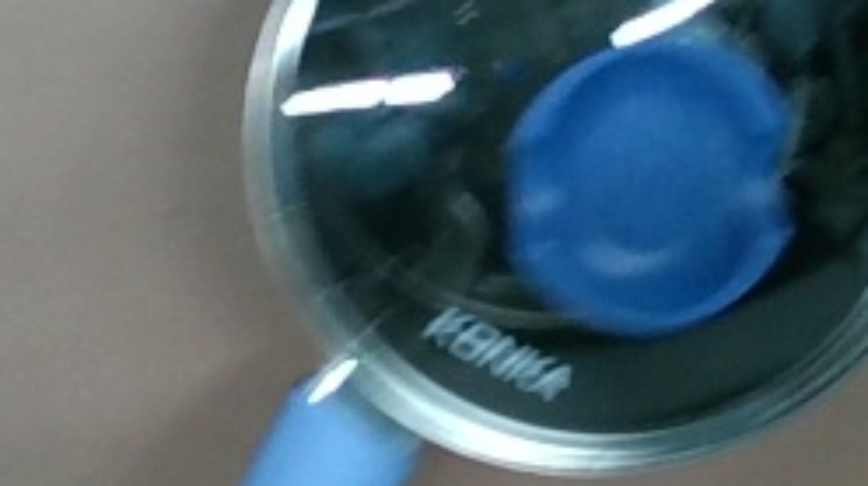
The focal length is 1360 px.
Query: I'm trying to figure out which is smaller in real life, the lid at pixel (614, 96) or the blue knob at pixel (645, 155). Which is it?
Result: blue knob
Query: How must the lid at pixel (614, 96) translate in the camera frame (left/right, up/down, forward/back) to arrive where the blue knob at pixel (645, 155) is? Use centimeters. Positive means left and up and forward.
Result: [-0.7, -1.2, +0.2]
